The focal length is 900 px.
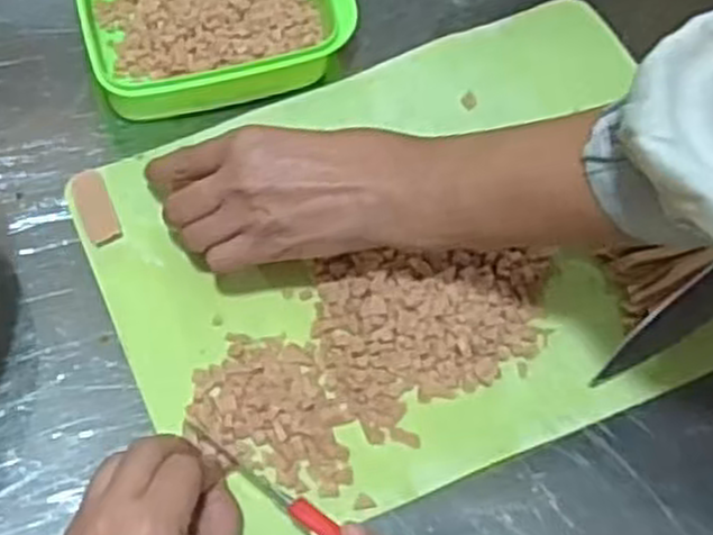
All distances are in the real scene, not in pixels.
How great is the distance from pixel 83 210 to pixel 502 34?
280 mm

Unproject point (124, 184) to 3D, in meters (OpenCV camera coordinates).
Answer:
(-0.133, -0.047, 0.503)

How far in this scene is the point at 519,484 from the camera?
1.523ft

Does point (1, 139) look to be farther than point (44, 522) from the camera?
Yes

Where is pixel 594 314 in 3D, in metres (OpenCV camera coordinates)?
(0.120, 0.023, 0.510)

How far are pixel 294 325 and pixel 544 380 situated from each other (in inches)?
5.02

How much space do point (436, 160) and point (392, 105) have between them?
146mm

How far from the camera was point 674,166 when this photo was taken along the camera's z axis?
0.319 meters

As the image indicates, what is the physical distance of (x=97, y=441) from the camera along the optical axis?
44.8 centimetres

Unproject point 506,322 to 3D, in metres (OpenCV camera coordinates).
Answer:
(0.074, 0.027, 0.492)

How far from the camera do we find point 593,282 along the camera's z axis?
0.516m

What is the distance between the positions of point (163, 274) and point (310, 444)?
122 millimetres

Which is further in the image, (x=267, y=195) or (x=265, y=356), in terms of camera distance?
(x=265, y=356)

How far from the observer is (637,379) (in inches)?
19.22

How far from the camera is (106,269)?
48.2 centimetres

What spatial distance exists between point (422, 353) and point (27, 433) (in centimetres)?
20.4

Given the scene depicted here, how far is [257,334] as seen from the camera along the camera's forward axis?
48.1cm

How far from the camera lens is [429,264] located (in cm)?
48.5

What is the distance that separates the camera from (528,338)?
0.495m

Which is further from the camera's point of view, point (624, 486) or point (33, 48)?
point (33, 48)

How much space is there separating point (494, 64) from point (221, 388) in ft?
0.871

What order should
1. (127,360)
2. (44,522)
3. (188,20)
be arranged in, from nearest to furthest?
(44,522)
(127,360)
(188,20)

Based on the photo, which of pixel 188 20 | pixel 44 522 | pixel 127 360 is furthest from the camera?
pixel 188 20
